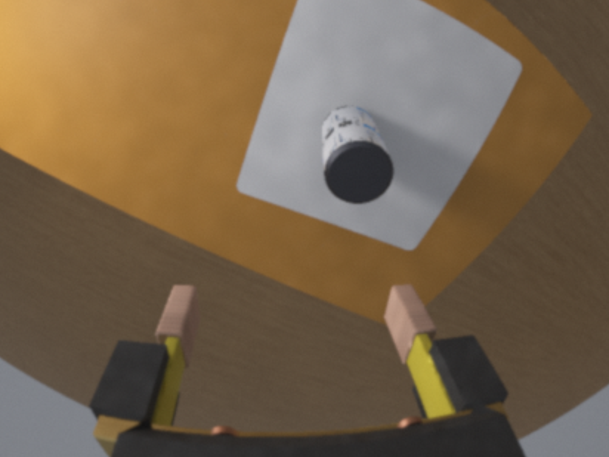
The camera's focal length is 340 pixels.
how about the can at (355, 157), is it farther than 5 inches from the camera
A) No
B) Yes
B
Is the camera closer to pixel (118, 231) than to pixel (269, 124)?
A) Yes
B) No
B
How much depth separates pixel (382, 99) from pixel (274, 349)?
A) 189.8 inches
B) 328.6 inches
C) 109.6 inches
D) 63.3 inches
D
